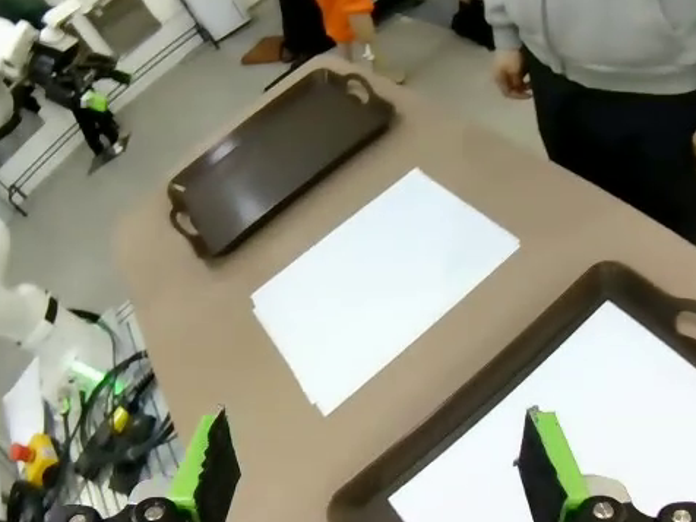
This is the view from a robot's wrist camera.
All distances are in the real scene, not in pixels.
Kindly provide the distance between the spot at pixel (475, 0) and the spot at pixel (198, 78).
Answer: 90.4 in.
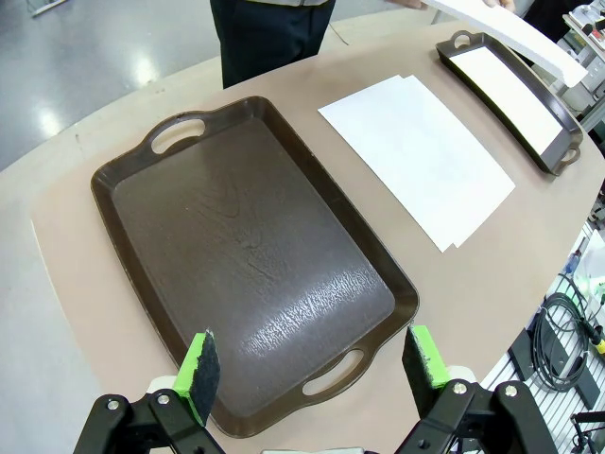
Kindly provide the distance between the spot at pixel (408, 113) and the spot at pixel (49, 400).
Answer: 62.6 in.
